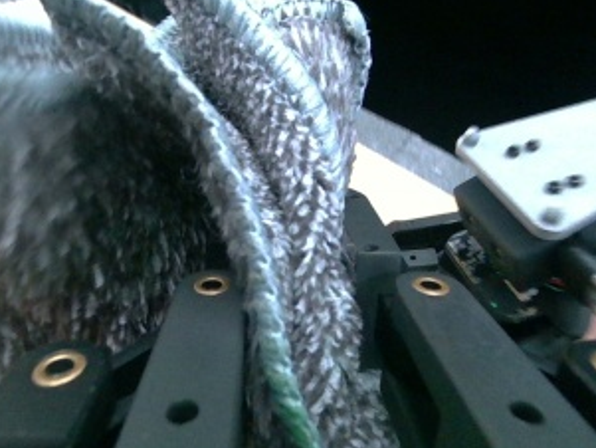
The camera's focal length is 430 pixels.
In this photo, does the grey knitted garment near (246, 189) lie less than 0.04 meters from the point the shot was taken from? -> no
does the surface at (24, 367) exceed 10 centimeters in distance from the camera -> no
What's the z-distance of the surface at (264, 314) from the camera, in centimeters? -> about 7.0 centimeters
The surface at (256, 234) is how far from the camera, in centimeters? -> about 7.4 centimeters
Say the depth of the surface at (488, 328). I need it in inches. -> about 2.6 inches
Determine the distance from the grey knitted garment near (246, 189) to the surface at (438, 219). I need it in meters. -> about 0.157 meters
